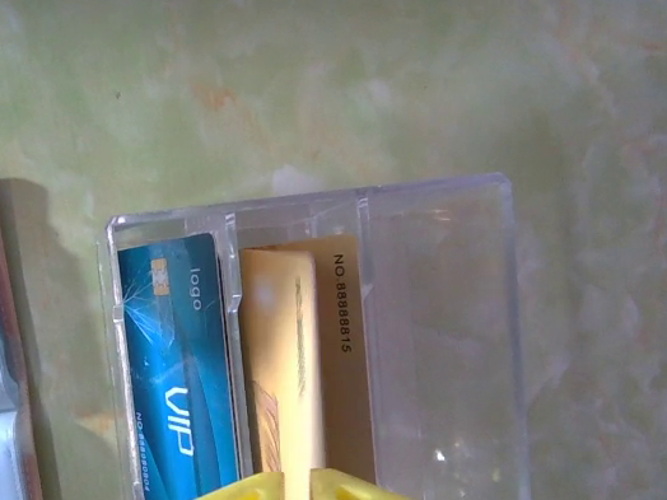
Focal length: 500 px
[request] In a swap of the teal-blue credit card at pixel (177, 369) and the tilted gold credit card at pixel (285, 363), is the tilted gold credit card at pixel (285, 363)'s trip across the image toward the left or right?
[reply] left
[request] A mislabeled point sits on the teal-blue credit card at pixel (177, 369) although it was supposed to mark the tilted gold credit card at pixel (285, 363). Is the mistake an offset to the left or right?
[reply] left
